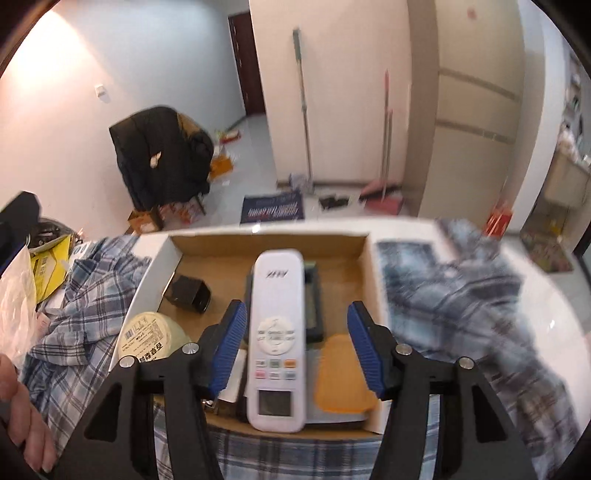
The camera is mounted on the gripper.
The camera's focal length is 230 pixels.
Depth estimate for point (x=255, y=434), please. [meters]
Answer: about 0.11 meters
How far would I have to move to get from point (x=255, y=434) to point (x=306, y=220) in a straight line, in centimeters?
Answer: about 136 centimeters
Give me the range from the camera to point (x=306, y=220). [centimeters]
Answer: about 144 centimeters
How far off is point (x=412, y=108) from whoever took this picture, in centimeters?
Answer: about 103 centimeters
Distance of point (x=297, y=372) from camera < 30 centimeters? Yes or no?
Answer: yes
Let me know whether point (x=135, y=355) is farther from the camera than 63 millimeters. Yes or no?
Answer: yes
